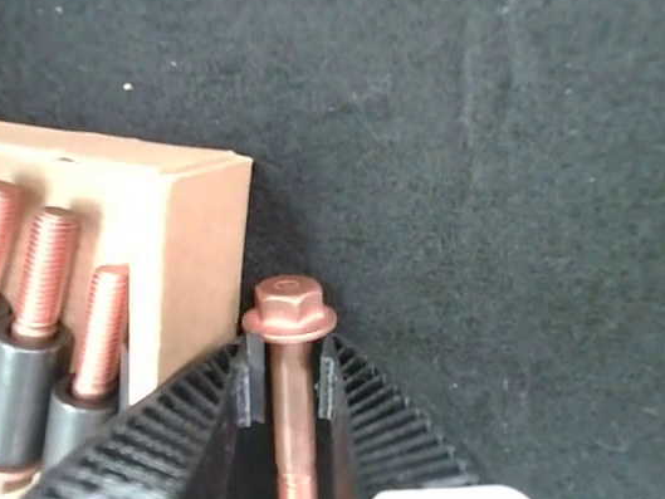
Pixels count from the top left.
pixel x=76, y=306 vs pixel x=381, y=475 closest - pixel x=381, y=475
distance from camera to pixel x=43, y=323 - 138 millimeters
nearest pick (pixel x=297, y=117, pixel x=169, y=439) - pixel x=169, y=439
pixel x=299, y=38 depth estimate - 128 millimeters
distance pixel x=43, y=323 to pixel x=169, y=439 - 69 millimeters
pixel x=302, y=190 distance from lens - 139 millimeters
